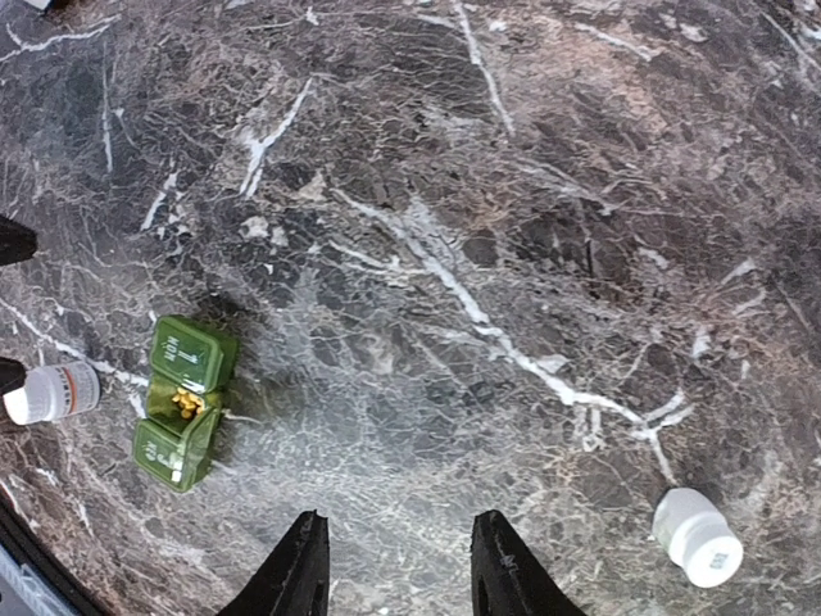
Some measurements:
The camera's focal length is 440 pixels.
**Would a left-to-right scan of this photo reach the lid at (186, 353) before the white bottle at (55, 392)?**
No

**With the camera turned upside down around its lens axis, which side of the white bottle at (55, 392) would the lid at (186, 353) be on, right or left?**
Left

